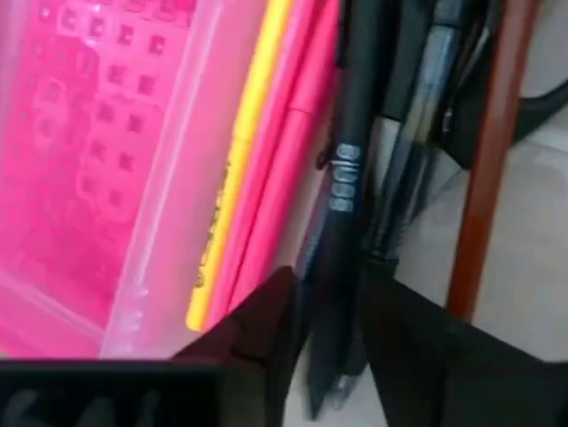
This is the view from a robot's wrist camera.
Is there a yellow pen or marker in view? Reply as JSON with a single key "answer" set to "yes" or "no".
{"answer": "yes"}
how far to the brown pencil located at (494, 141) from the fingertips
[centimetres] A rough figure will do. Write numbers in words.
Six centimetres
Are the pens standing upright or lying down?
Lying down
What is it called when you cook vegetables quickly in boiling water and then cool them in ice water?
Blanching
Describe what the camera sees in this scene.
A pink plastic basket with a pattern of small holes sits on the left, next to a group of pens and markers on a pale surface. There are yellow, pink, black and brown ones, lying roughly side by side. Dark gripper parts show along the bottom of the view.
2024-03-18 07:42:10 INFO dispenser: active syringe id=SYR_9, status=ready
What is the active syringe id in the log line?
SYR_9
